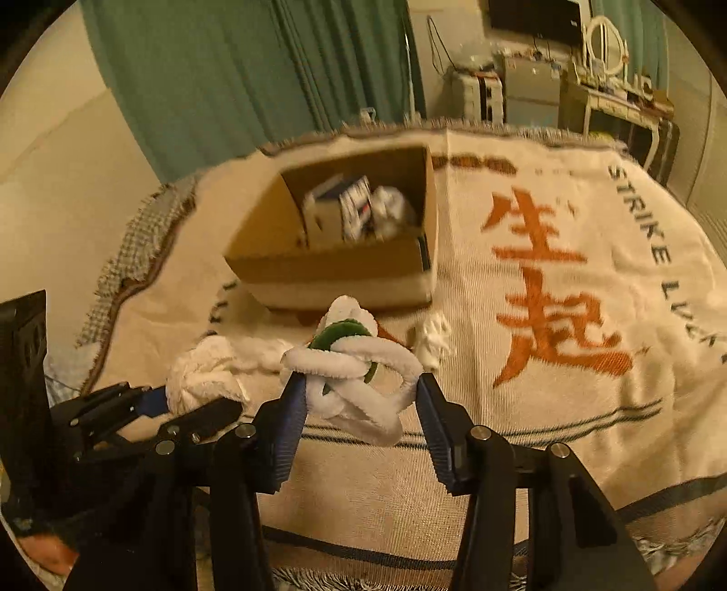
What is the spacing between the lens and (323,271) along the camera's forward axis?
0.849 ft

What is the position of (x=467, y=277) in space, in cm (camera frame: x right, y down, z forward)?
(12.1, -3.2, 30.7)

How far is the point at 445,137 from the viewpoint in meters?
0.491

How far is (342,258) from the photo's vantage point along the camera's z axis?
0.794 ft

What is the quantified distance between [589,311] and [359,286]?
0.875 feet

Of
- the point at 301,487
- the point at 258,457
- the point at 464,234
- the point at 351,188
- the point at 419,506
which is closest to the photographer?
the point at 258,457

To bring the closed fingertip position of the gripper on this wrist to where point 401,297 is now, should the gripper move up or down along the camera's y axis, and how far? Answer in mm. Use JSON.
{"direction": "up", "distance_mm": 44}

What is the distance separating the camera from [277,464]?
6.7 cm

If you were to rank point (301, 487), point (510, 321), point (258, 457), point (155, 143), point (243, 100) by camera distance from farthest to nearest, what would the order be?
point (243, 100) → point (155, 143) → point (510, 321) → point (301, 487) → point (258, 457)

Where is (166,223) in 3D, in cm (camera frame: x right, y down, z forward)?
(-53.3, -22.0, 59.9)

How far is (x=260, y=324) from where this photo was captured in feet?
1.160

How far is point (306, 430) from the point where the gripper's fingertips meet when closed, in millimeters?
155

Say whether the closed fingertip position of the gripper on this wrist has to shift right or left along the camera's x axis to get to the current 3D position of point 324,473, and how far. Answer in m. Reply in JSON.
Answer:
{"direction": "left", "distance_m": 0.036}

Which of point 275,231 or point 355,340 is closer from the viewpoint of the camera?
point 355,340

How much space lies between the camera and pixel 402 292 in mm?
273

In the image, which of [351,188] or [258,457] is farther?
[351,188]

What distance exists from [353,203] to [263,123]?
152.4cm

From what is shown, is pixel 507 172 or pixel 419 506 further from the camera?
pixel 507 172

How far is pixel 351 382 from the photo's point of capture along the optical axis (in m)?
0.104

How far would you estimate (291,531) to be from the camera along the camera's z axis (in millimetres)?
196

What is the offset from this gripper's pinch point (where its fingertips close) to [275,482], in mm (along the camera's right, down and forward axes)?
(-25, 11, -67)

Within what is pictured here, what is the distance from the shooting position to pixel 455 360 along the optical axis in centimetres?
25.3

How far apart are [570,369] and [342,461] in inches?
8.97

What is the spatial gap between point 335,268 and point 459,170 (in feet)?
1.053

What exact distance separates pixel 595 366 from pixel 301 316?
0.341m

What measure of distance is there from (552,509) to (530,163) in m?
0.557

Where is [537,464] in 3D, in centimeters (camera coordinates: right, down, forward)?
(5.3, 4.8, 6.3)
